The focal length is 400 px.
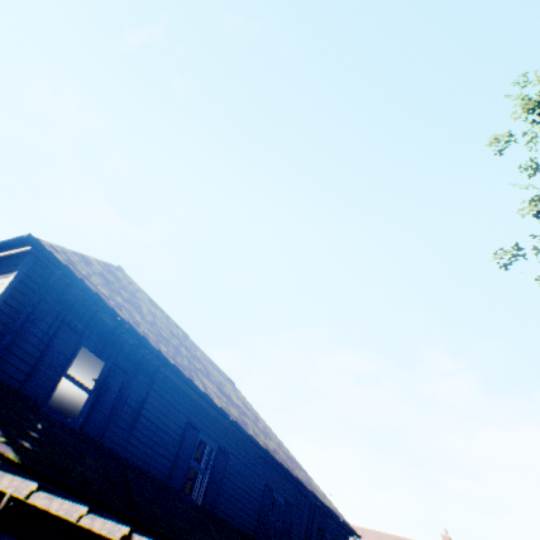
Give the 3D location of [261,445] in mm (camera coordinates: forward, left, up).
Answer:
(14263, 427, -5732)

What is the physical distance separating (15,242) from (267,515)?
1246 centimetres

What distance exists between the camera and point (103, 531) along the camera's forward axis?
18.1 ft

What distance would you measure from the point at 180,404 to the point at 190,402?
1.46 feet

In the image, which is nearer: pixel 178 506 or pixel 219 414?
pixel 178 506

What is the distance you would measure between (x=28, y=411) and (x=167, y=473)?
4684 mm

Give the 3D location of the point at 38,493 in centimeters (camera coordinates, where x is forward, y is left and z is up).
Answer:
(529, 304, -289)

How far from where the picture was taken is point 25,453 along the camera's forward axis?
21.5ft

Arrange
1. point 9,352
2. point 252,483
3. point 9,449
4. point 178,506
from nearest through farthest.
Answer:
point 9,449 < point 9,352 < point 178,506 < point 252,483

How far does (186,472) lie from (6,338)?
255 inches

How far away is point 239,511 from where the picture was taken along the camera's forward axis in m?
13.6

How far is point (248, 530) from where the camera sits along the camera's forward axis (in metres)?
13.9

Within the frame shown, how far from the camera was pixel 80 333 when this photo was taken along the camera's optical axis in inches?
344

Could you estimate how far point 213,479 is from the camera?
12.5m

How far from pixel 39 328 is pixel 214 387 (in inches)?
305

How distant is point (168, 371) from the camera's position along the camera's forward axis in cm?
1099

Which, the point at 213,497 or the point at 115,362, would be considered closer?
the point at 115,362

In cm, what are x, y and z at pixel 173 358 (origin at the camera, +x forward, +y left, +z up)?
(1163, 281, -247)

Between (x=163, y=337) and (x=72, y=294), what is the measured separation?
4.62 meters

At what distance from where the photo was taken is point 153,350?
10.2 meters

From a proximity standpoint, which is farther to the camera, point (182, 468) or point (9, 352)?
point (182, 468)

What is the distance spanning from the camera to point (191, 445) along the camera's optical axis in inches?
463

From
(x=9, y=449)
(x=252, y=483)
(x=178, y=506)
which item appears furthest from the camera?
(x=252, y=483)
